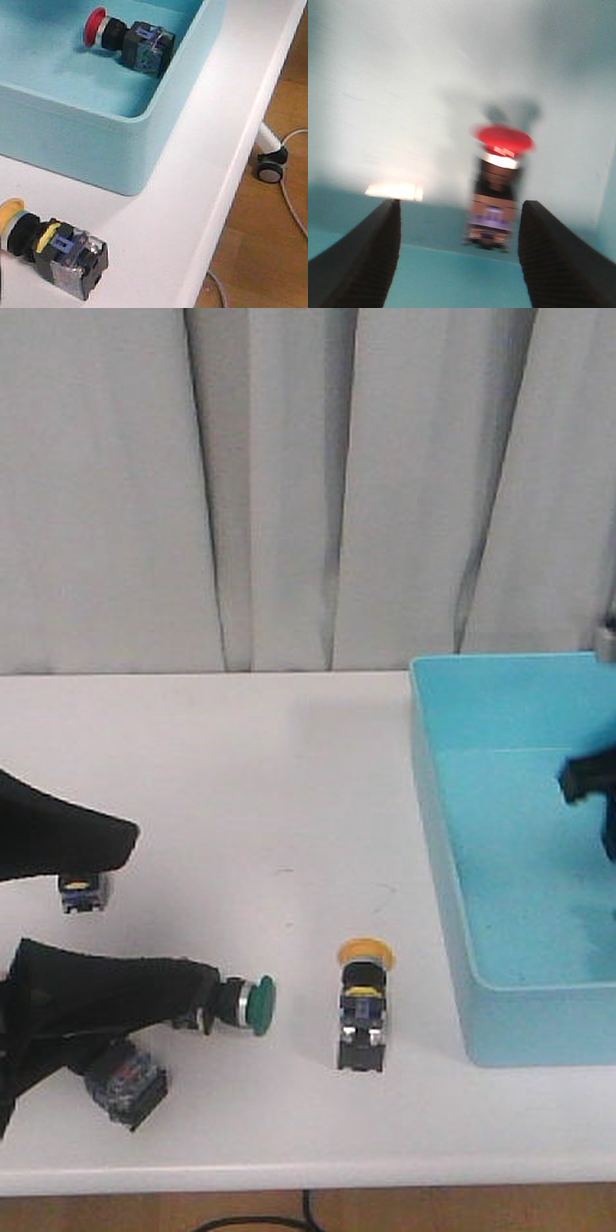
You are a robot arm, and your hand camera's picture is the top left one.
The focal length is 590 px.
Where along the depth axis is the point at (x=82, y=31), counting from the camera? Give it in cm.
Roughly 54.4 cm.
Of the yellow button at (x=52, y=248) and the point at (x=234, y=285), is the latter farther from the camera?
Yes.
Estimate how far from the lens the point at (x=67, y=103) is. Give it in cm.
Roughly 37.6 cm.
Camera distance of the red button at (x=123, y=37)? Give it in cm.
Roughly 51.5 cm.
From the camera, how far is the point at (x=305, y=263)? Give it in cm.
Roughly 132.0 cm.
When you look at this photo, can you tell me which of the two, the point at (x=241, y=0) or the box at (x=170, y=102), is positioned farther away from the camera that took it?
The point at (x=241, y=0).
